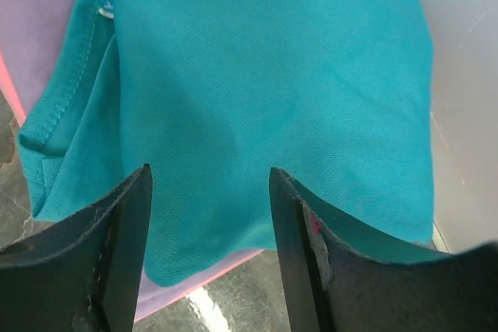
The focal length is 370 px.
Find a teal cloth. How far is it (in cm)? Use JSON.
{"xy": [266, 43], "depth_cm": 18.1}
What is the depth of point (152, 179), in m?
0.161
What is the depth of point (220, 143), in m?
0.173
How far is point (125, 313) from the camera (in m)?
0.104
